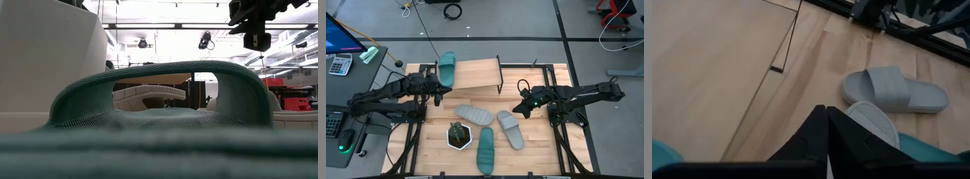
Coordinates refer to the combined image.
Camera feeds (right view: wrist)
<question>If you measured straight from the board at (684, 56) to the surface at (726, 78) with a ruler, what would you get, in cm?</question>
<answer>5.9 centimeters</answer>
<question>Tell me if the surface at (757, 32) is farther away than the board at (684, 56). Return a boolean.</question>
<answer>true</answer>
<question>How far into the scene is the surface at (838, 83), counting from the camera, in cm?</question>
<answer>52.0 centimeters</answer>
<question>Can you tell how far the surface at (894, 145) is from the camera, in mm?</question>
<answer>356 millimeters</answer>
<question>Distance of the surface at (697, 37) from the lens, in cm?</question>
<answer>28.8 centimeters</answer>
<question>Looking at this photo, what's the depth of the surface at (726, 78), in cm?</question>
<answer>26.0 centimeters</answer>
